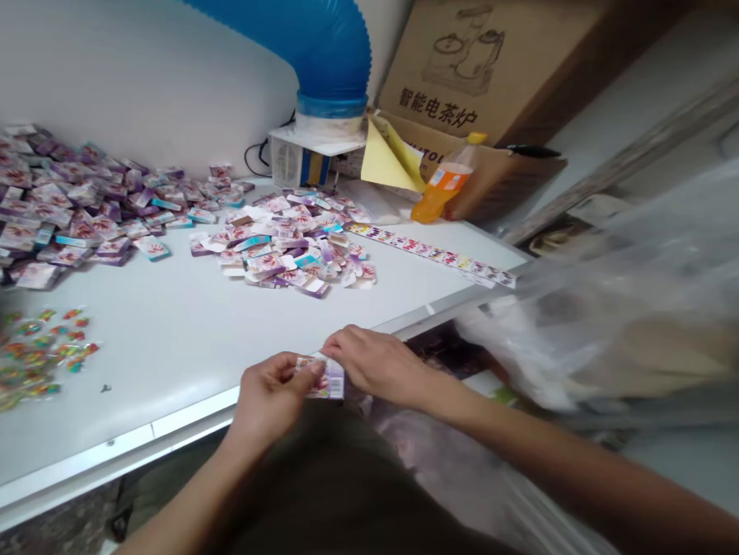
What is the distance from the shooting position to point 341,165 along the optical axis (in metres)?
0.79

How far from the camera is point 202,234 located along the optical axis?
50.1 centimetres

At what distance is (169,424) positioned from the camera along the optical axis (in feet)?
0.91

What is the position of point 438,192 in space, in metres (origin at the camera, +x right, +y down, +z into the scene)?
(0.149, -0.258, 0.651)

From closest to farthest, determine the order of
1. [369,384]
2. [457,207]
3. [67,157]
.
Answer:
[369,384]
[67,157]
[457,207]

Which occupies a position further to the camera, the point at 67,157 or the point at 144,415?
the point at 67,157

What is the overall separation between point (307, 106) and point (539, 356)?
2.336 ft

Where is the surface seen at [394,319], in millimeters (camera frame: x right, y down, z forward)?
(39, 98, 493)

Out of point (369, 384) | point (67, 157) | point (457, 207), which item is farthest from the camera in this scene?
point (457, 207)

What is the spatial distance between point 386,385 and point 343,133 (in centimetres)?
62.7

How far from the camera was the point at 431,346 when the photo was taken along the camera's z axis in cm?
103.1

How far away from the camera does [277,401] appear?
0.23m

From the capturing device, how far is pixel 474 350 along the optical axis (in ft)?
3.61

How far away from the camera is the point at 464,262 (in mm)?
646

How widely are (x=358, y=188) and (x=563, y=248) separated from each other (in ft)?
1.68

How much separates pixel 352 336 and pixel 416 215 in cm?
55.4

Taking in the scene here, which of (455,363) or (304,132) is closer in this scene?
(304,132)

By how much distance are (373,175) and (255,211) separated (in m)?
0.30

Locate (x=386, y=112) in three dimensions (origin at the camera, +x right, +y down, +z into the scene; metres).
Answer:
(0.042, -0.612, 0.755)

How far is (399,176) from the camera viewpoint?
0.70 m

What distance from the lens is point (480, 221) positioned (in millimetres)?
963

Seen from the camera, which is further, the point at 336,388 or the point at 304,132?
the point at 304,132

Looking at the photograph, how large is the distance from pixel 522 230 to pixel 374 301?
18.11 inches
